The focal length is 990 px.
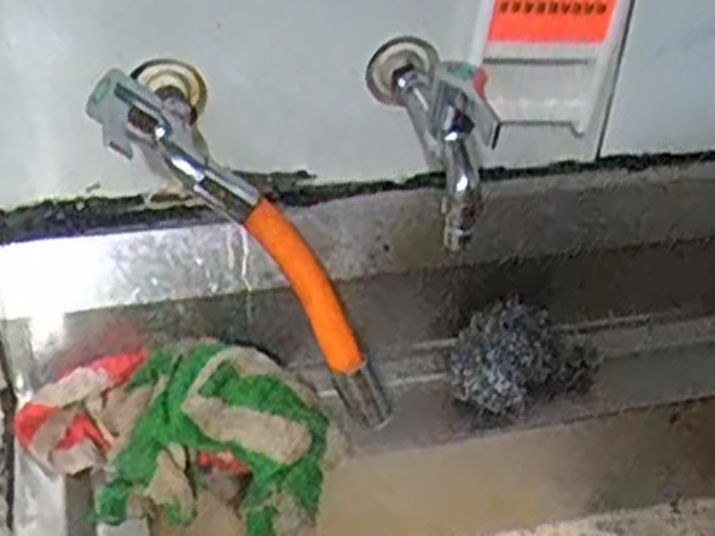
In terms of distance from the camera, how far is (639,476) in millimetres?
785

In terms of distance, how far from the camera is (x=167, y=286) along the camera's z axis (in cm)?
64.6

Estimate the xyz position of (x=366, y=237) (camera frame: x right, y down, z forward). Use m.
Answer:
(0.006, -0.020, 0.659)

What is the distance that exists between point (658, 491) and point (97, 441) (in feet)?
1.47

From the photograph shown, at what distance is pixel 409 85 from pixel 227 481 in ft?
0.96

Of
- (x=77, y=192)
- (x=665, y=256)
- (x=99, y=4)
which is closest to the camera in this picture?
(x=99, y=4)

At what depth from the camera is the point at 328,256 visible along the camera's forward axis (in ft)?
2.24

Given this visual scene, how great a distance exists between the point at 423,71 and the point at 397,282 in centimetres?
14.7

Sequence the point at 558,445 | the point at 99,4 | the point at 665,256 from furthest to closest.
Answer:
the point at 665,256
the point at 558,445
the point at 99,4

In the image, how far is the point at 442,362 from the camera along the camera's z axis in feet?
2.25

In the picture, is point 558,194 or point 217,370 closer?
point 217,370

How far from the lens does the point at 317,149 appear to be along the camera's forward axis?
2.277ft

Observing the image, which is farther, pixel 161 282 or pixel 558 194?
pixel 558 194

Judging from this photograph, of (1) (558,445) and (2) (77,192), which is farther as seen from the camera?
(1) (558,445)

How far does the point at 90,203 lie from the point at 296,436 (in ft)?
0.65

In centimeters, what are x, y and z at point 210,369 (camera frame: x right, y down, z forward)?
(-9.1, 6.3, 61.9)

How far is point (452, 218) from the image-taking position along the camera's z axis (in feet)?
1.81

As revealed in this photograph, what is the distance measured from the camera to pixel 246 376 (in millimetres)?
635

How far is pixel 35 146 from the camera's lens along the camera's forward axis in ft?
2.00

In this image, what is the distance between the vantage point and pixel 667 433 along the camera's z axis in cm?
74.4

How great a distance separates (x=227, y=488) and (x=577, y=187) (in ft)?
1.25

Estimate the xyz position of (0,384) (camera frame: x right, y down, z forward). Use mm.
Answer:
(-235, 77, 661)

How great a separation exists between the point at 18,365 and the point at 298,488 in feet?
0.65
